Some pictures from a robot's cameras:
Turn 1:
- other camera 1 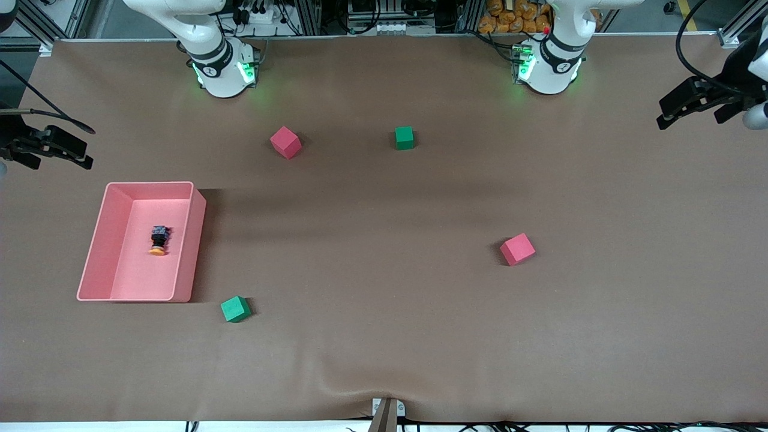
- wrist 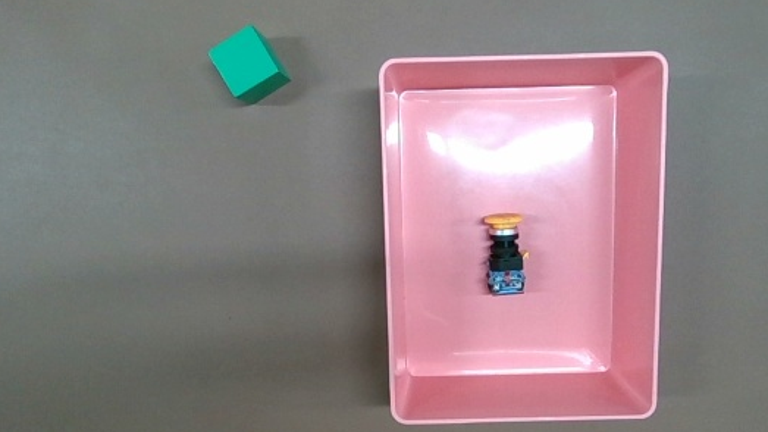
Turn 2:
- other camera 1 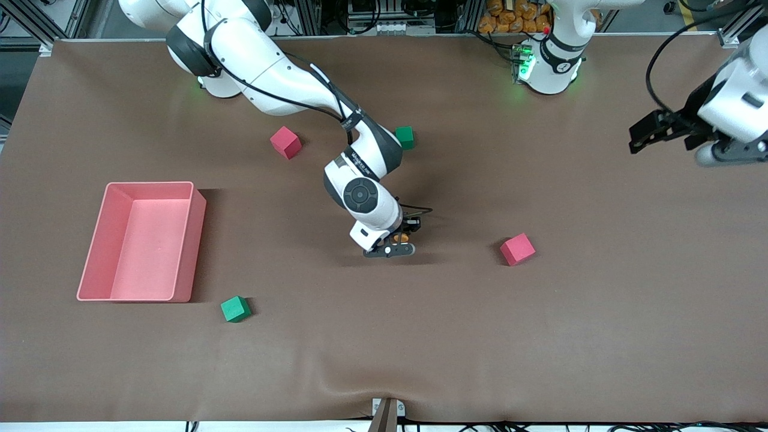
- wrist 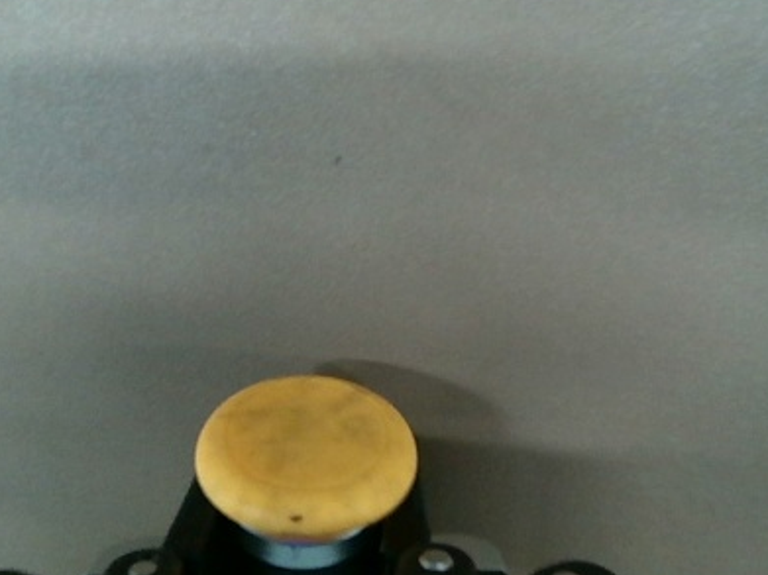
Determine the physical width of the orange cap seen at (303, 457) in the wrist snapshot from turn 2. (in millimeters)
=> 38
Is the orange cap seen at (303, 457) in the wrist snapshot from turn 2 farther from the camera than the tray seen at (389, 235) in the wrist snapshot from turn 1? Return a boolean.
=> False
